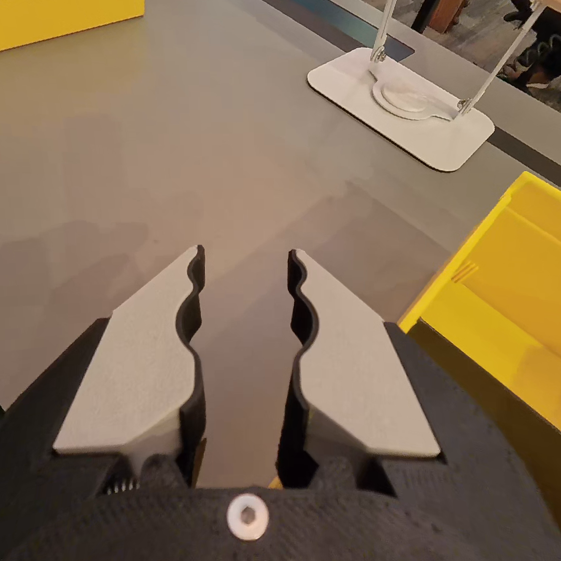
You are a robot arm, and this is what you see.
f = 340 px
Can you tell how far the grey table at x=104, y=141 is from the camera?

~31.8 centimeters

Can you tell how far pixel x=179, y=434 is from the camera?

~6.8 centimeters

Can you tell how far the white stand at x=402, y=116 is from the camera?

~44.8 centimeters

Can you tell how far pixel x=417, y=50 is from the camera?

~57.5 centimeters

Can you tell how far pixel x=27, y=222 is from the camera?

~25.4 centimeters

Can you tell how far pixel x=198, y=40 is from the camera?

~44.9 centimeters

